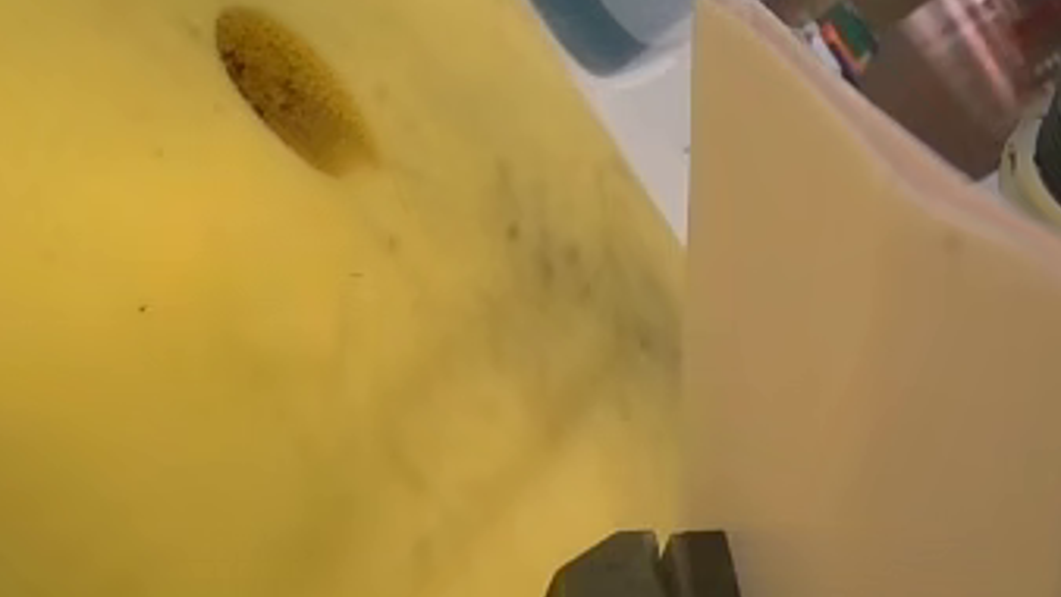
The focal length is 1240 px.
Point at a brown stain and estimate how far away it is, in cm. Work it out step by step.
Location: (271, 64)
Edge pixels: (221, 18), (365, 163)
Apparent size = sqrt((365 - 221)^2 + (163 - 18)^2) = 204 px
Real size: about 3.9 cm
Distance = focal length * real size / apparent size = 1240 * 3.9 / 204 = 23.7 cm
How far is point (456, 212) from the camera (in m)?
0.28
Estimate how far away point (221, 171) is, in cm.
22.2
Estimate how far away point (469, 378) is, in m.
0.26
